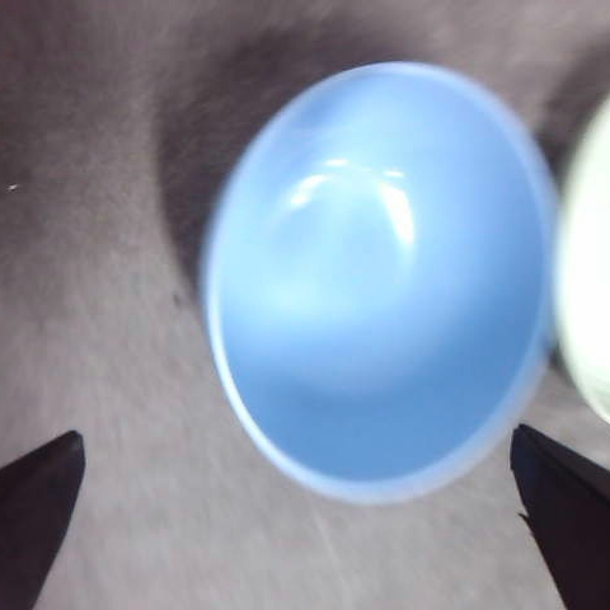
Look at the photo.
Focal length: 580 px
Operator: Which direction, left or right, aligns the end effector with the blue bowl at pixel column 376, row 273?
1: left
2: right
Robot: 2
Operator: Please estimate how far the blue bowl lies ahead of the gripper tips along its pointing axis.
1: 2.9 inches
2: 8.6 inches
3: 5.0 inches
4: 1.7 inches
Robot: 3
